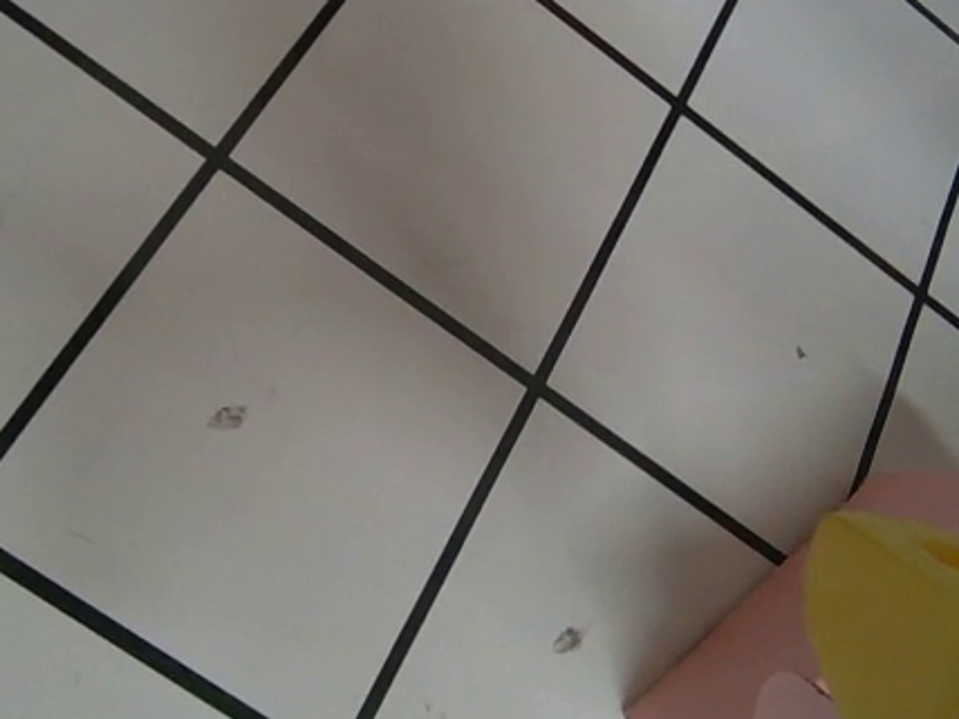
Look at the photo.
Before approaching the box @ <738, 688>, the arm must first move 8.6 cm right and 10.9 cm down.
The approach depth from the fingertips to the box @ <738, 688> is about 6.4 cm.
